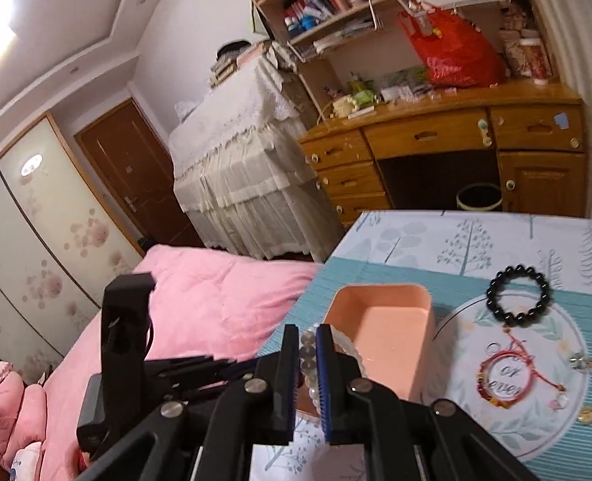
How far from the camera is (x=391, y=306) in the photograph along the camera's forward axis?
0.33 meters

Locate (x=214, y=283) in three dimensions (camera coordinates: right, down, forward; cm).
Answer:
(-29.1, 14.9, 93.1)

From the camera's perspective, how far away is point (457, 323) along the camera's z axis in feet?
0.87

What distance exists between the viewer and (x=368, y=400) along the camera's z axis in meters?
0.07

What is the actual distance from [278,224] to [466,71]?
1.24 metres

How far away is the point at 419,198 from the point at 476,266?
1.06m

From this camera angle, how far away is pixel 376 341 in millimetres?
308

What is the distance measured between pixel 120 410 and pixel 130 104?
3730 millimetres

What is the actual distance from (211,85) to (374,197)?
51.02 inches

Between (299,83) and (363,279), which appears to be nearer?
(363,279)

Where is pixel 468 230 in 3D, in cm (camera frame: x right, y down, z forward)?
(26.8, -1.9, 36.5)

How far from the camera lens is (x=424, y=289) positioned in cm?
27.8

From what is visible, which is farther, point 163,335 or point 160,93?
point 160,93

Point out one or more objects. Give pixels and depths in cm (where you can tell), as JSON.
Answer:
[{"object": "black bead bracelet", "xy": [518, 302]}, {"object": "pearl bead bracelet", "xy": [307, 350]}, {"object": "table", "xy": [438, 239], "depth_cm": 38.9}, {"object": "red cord bracelet", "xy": [501, 375]}]

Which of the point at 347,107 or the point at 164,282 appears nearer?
the point at 347,107

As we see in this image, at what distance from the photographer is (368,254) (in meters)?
0.45

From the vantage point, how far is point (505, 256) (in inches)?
11.48

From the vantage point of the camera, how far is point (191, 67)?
1.89 meters
